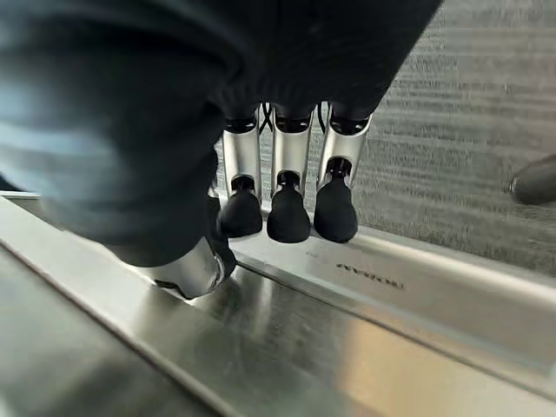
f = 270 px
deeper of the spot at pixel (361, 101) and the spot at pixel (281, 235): the spot at pixel (281, 235)
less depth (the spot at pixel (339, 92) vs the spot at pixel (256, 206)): the spot at pixel (339, 92)
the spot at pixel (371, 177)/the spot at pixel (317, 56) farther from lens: the spot at pixel (371, 177)
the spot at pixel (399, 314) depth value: 11.4 centimeters
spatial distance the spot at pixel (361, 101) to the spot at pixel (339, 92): 1.1 centimeters
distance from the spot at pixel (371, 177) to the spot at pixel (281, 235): 52.5 centimeters
